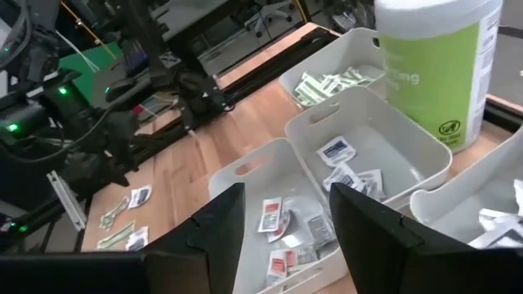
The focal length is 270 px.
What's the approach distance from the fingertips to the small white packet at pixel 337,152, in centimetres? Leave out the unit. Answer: 30.3
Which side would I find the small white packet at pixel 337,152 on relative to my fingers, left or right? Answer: right
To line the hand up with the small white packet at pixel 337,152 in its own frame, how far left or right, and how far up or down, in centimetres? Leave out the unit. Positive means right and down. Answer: [10.3, 10.2]
